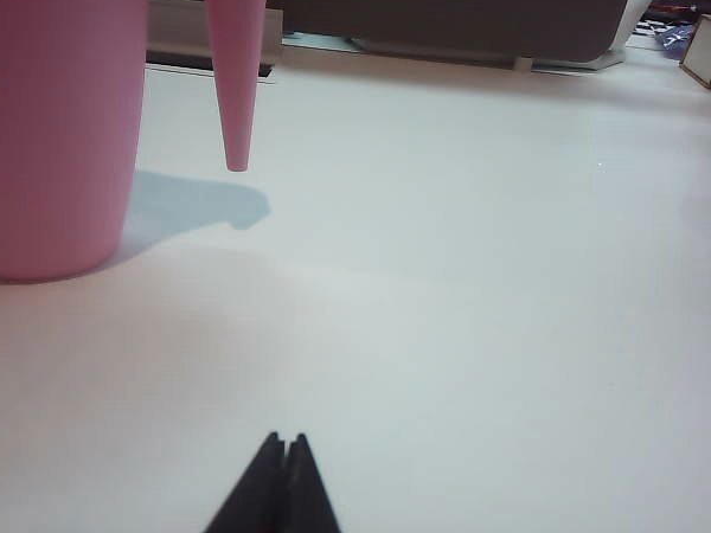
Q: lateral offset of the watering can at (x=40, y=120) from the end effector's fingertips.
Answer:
137 millimeters left
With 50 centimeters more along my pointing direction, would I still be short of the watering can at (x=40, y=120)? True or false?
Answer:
False
